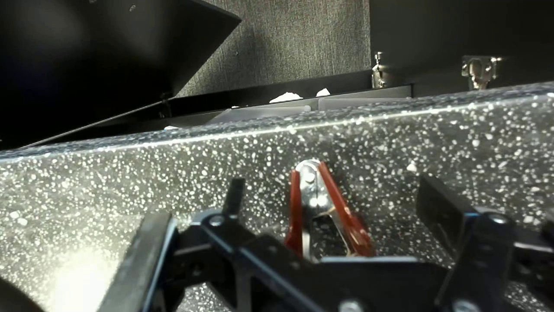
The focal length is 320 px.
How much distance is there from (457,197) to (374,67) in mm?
685

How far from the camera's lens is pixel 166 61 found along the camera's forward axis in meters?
0.694

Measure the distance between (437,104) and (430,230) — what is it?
0.066 meters

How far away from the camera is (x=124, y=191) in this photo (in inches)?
7.97

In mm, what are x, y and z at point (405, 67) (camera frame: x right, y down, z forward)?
(222, -155, 550)

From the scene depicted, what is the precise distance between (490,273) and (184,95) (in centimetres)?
106.3

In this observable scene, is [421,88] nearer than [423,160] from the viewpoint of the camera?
No

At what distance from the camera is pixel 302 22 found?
0.940m

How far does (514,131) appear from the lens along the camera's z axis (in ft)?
0.528

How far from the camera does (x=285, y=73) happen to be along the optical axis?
3.245 feet

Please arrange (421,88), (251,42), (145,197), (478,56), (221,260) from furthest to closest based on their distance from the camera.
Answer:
(251,42)
(421,88)
(478,56)
(145,197)
(221,260)

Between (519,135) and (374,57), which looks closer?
(519,135)

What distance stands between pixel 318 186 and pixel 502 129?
0.097m

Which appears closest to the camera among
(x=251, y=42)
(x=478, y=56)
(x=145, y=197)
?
(x=145, y=197)

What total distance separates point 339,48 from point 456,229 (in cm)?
89.8

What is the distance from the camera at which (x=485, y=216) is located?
119 mm

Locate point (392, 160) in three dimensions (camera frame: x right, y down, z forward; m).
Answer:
(0.063, 0.002, 0.174)

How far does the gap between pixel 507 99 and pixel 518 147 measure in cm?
2.6

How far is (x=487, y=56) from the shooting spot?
0.277 meters

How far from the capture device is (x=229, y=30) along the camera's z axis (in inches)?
33.25

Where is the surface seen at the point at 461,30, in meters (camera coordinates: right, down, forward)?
(0.189, -0.130, 0.327)

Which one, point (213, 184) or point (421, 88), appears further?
point (421, 88)

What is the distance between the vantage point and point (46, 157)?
8.00 inches
